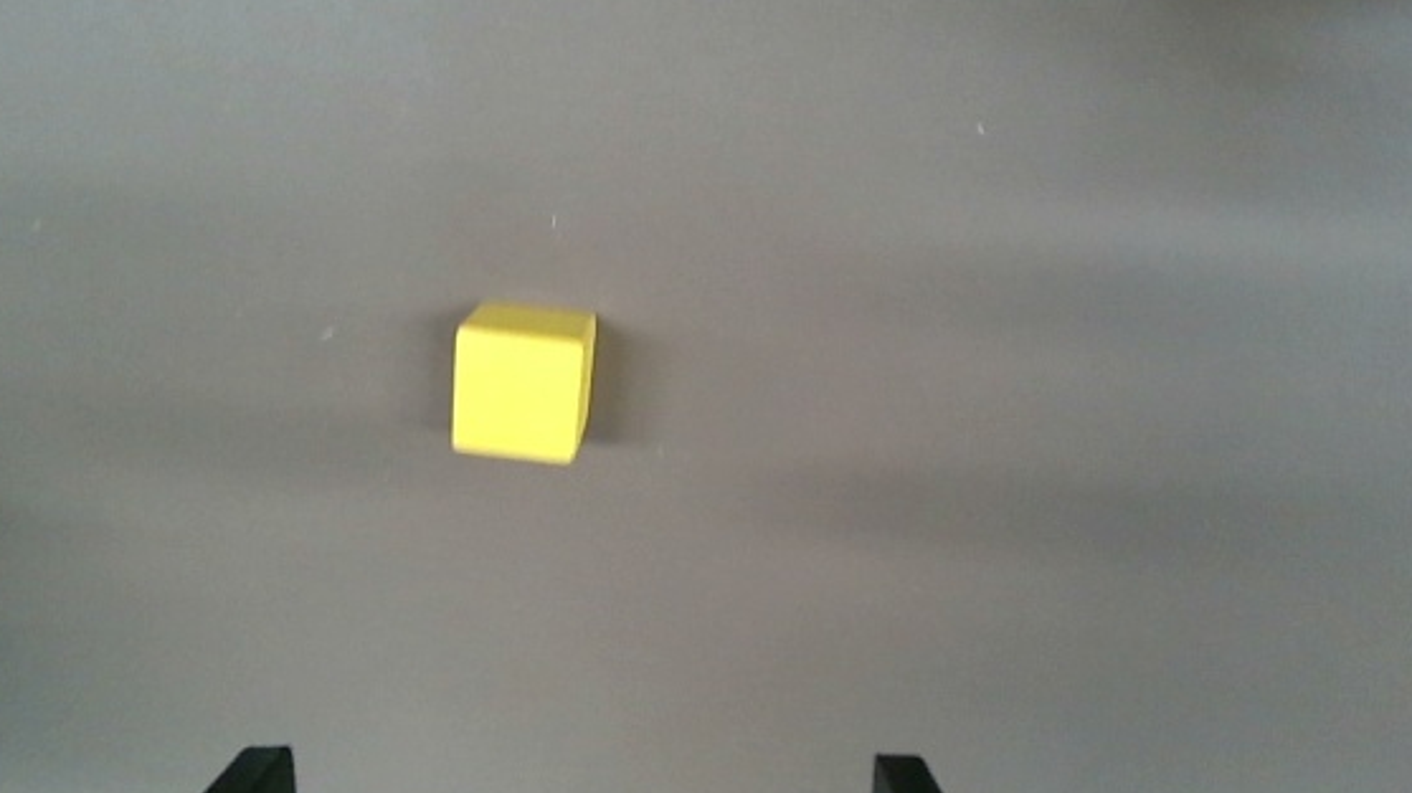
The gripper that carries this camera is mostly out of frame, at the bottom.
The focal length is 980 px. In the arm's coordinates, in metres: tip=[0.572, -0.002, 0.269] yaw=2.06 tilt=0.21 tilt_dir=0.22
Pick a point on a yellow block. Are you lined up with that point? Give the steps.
Yellow block: pixel (523, 381)
Where the gripper would land: (661, 360)
Error right in the picture: about -0.050 m
Error up in the picture: about 0.005 m (as if seen from straight overhead; perspective puts the point's pixel below the landing spot)
Picture right, in the arm's axes = (cos(yaw), sin(yaw)) = (cos(2.06), sin(2.06)) = (-0.470, 0.883)
Picture up, in the arm's axes = (-sin(yaw), cos(yaw)) = (-0.883, -0.470)
Move = error right * picture right + error up * picture up = -0.050 * (-0.470, 0.883) + 0.005 * (-0.883, -0.470) = (0.019, -0.046) m
New position = tip + move = (0.572, -0.002) + (0.019, -0.046) = (0.591, -0.048) m
Distance to move = sqrt(0.019^2 + (-0.046)^2) = 0.050 m
Lined up (within 0.02 m)? 0.050 >= 0.02, so no
